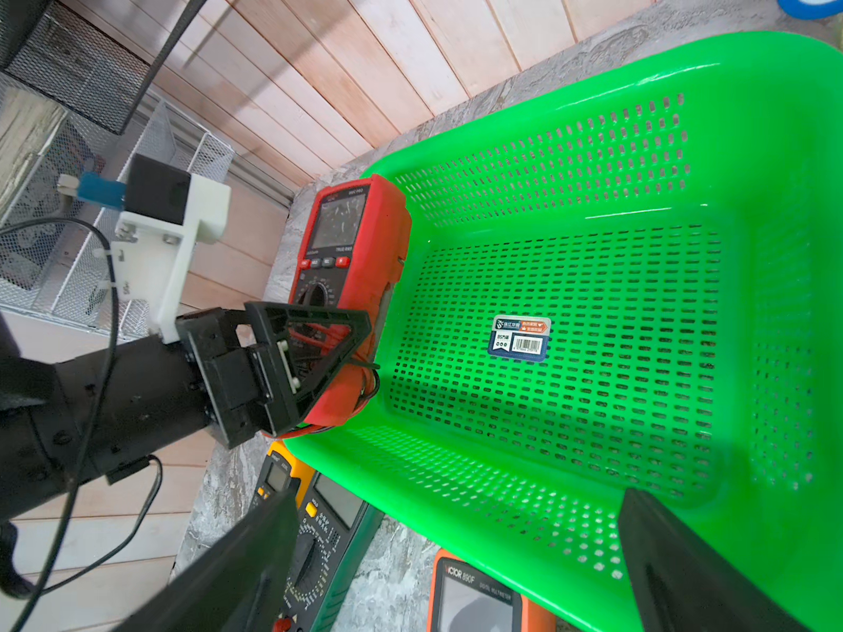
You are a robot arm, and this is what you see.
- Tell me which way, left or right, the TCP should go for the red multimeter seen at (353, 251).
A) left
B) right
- A
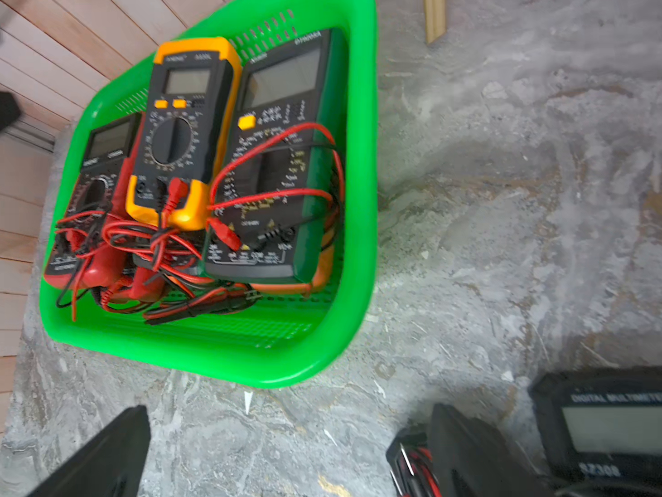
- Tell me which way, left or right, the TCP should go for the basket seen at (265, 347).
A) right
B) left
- B
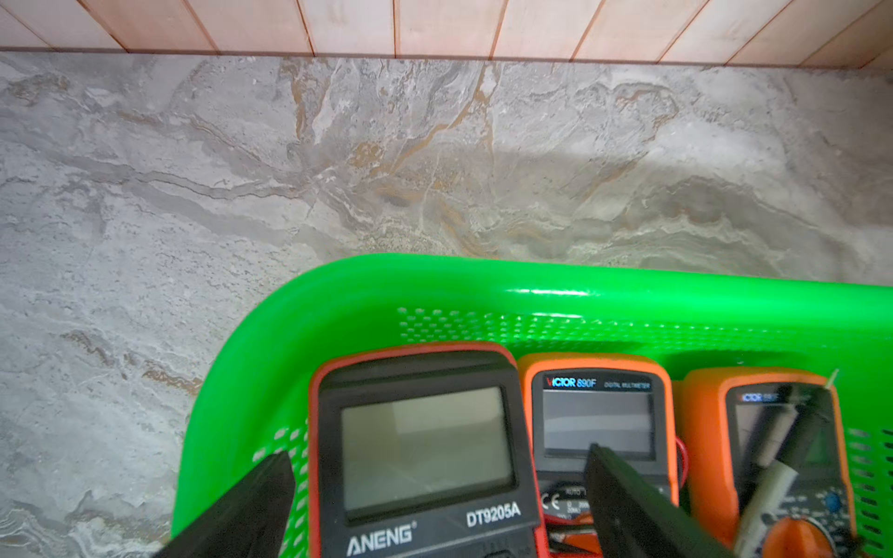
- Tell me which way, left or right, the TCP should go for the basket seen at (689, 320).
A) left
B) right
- B
